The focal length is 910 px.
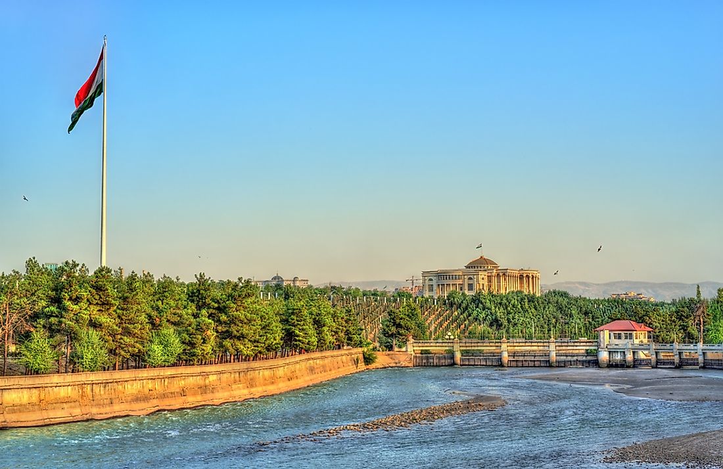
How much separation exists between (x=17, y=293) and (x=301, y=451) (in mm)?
28792

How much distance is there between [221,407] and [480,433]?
23.3 meters

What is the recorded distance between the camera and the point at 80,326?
244 feet

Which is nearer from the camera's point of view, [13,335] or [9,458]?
[9,458]

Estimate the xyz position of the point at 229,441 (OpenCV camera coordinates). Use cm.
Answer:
(-904, 1411, 6234)

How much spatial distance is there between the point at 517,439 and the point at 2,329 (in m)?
40.3

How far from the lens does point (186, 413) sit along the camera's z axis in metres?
73.8

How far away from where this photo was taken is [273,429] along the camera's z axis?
68562mm

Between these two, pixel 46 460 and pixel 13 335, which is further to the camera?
pixel 13 335

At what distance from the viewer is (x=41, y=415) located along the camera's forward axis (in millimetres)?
63844

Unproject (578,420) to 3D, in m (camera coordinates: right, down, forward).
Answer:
(18.10, 15.52, 76.38)

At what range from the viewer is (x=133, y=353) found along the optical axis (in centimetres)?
7856

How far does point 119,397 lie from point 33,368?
22.4 ft

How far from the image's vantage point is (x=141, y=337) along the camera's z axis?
261 feet

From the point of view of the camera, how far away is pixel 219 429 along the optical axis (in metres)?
66.9

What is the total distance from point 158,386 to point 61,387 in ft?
35.5

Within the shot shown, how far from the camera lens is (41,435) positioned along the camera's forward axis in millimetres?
60312

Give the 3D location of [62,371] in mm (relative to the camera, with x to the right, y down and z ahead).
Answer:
(-24258, 11128, 74188)

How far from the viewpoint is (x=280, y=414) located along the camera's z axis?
253 feet

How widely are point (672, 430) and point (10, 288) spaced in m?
53.3

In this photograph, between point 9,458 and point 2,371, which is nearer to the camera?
point 9,458
